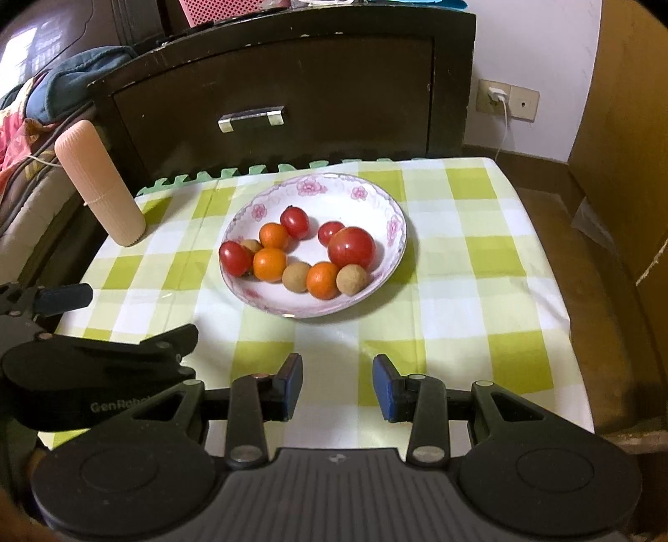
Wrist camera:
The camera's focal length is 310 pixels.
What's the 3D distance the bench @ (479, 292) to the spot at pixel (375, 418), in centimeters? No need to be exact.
15

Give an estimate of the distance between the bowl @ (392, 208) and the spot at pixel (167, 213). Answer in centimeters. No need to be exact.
32

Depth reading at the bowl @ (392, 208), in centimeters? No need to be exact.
30

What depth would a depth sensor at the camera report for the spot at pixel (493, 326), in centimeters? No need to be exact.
25

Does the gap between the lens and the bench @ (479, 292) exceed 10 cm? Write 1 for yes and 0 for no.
1

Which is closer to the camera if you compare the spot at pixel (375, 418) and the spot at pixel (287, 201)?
spot at pixel (375, 418)

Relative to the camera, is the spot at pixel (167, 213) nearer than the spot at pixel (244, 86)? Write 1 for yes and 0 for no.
0

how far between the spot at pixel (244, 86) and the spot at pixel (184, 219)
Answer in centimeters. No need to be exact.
20

